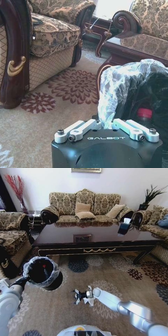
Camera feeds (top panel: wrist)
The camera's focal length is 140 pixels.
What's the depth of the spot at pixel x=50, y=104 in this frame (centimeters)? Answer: Around 93.6 cm.
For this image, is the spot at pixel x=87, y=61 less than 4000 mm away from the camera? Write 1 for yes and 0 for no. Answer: 1
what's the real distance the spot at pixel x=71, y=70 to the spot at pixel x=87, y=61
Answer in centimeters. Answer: It comes to 38.9 cm.
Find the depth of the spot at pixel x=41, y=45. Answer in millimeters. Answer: It's 801 mm away.
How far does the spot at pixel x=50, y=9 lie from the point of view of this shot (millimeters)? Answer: About 1245 mm.
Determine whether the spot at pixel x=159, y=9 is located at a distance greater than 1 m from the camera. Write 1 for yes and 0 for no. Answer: 1
